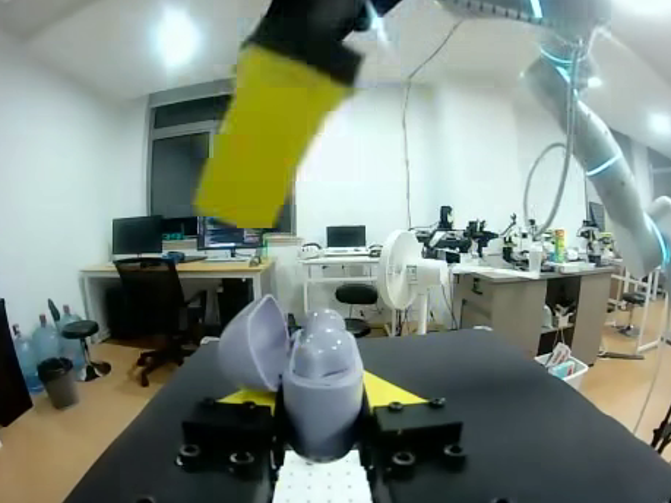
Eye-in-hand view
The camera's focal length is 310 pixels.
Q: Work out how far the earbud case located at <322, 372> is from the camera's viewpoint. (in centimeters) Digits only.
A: 8.3
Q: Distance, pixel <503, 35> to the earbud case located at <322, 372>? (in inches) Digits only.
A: 106.3
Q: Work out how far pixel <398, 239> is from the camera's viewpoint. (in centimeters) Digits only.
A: 124.4
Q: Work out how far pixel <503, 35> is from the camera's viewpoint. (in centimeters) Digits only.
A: 168.9
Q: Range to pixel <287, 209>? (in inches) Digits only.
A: 112.1
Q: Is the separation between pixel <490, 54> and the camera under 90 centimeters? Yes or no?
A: no
